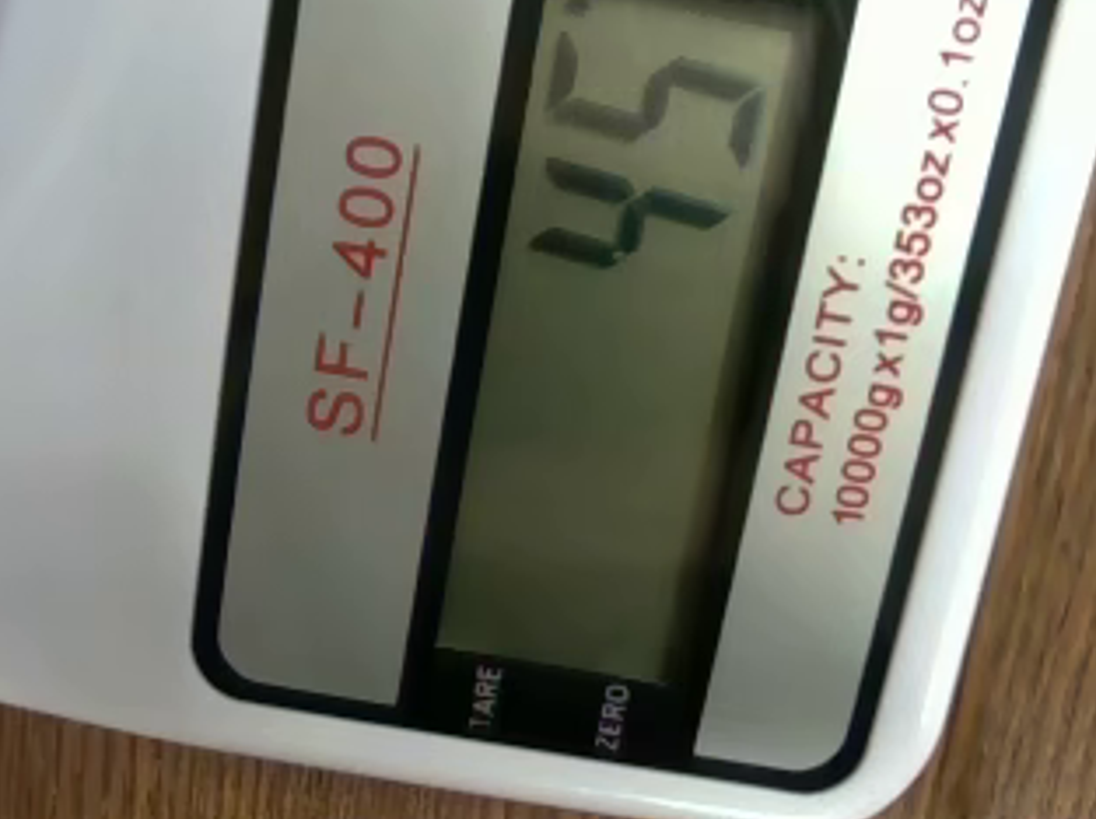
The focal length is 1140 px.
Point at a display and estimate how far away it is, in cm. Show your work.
Position in the image: (670, 64)
Endpoints: (495, 304), (754, 347)
Size in the image = sqrt((754 - 495)**2 + (347 - 304)**2) = 263 px
Actual size ~ 2.0 cm
Depth = focal length * actual size / size in the image = 1140 * 2.0 / 263 = 8.7 cm
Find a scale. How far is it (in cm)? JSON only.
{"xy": [327, 369], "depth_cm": 8.7}
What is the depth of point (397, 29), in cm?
8.3
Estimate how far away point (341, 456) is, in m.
0.089
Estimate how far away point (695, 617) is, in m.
0.092
